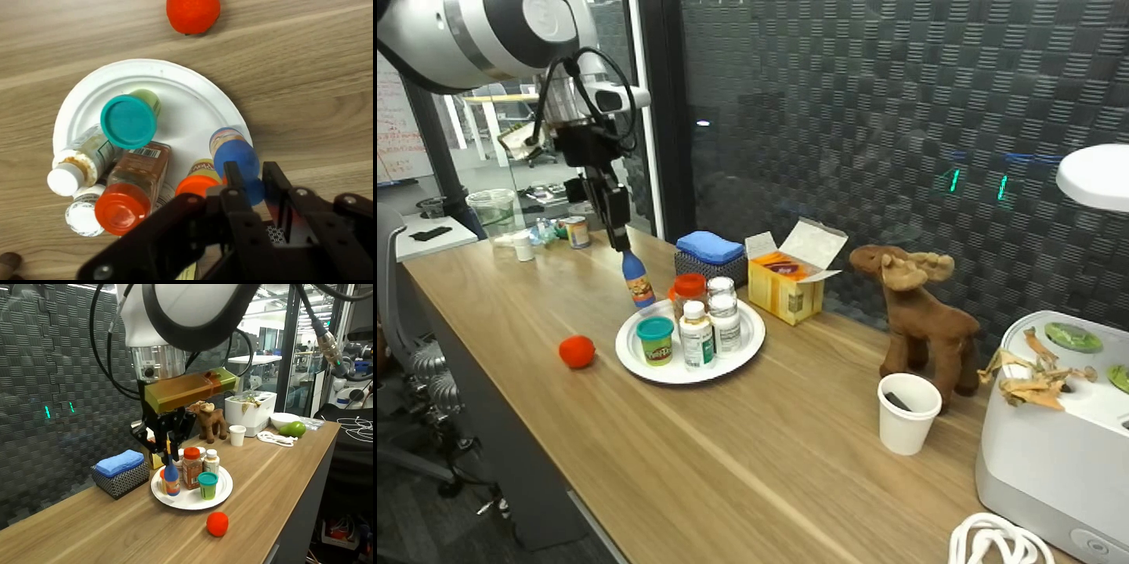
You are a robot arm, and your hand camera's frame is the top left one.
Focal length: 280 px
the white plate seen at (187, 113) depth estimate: 0.306 m
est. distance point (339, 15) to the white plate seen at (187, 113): 0.169 m
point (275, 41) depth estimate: 0.266 m
